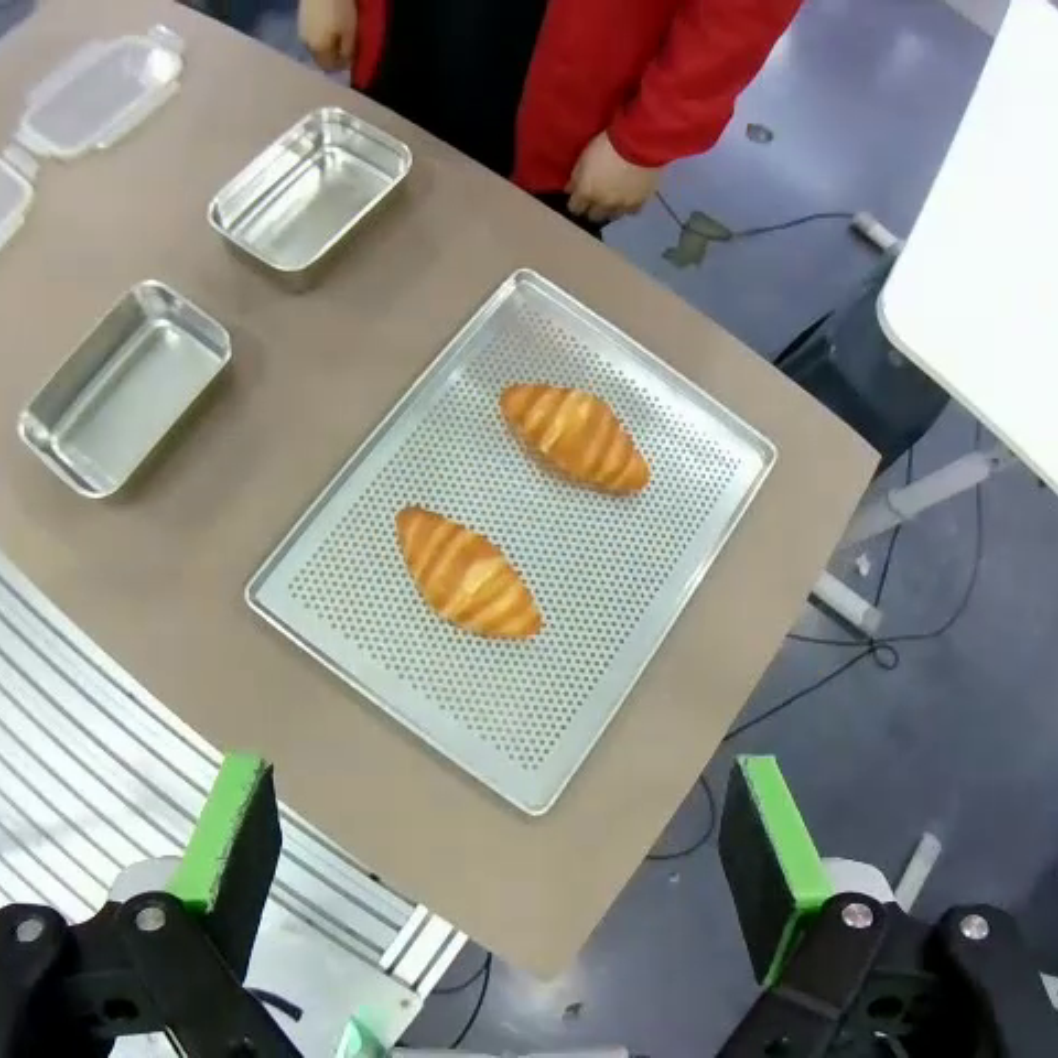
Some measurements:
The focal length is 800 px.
What is wider in real life, the perforated metal tray at 516,715 or the golden croissant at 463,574?

the perforated metal tray

Could you work out how the golden croissant at 463,574 must move to reach the perforated metal tray at 516,715, in terms of the camera's left/right, up/down and forward/back?

42 mm right, then 118 mm down, then 27 mm forward

